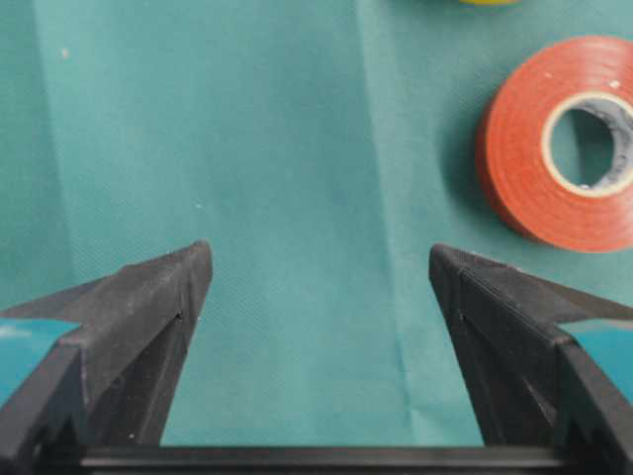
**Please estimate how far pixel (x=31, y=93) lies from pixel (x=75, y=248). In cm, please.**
5.9 centimetres

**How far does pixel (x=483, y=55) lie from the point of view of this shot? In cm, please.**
23.4 centimetres

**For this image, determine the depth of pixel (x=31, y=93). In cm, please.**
22.9 centimetres

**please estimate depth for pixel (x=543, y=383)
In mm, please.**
101 millimetres

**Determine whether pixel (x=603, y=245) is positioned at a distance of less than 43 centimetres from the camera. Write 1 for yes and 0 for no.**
1

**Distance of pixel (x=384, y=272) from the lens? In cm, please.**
23.3 centimetres

